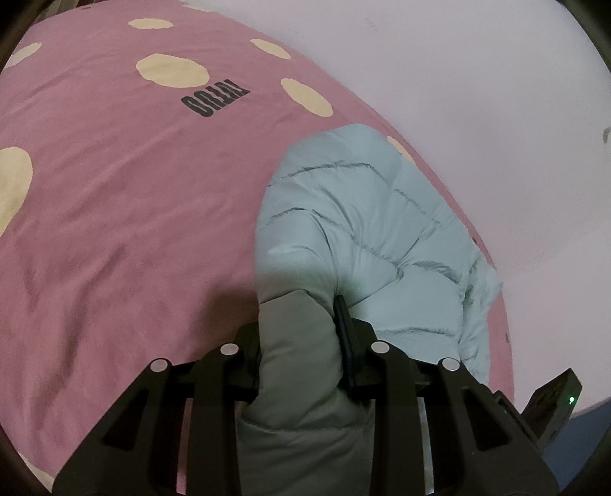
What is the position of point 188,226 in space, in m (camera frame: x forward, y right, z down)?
(0.126, -0.068, -0.012)

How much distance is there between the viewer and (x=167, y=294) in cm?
10.3

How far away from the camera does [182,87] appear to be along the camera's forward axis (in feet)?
0.585

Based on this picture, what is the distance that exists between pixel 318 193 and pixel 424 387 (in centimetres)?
12.6

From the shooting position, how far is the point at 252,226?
0.512 ft

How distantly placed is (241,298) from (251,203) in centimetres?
6.9

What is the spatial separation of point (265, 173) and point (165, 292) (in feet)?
0.416

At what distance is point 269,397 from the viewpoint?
0.222 feet

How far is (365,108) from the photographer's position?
0.524 m

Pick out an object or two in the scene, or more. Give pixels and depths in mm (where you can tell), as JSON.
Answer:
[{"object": "pale blue-green quilted puffer jacket", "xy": [366, 213]}, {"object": "white wall", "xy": [458, 76], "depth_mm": 427}]

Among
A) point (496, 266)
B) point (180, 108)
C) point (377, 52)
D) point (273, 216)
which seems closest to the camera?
point (273, 216)

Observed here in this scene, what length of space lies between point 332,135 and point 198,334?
0.580ft

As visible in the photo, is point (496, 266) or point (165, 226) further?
point (496, 266)

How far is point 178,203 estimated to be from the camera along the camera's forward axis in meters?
0.127

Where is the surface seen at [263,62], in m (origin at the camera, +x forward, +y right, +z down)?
(0.329, -0.076, -0.335)

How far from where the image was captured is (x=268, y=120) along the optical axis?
0.231 meters

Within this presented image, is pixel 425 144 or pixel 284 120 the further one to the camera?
pixel 425 144

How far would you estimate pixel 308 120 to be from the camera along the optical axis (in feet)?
0.947
